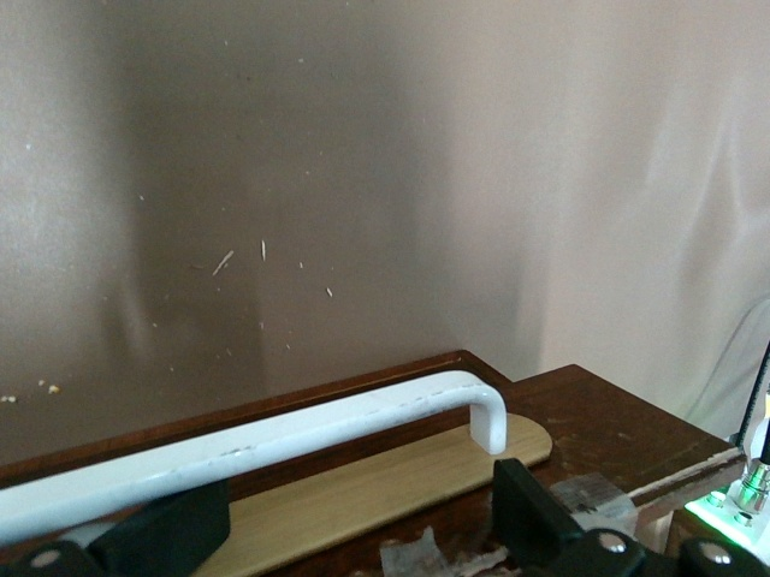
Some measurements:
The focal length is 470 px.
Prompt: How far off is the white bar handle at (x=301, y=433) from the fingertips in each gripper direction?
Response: left by 0.5 inches, up by 1.1 inches and back by 1.4 inches

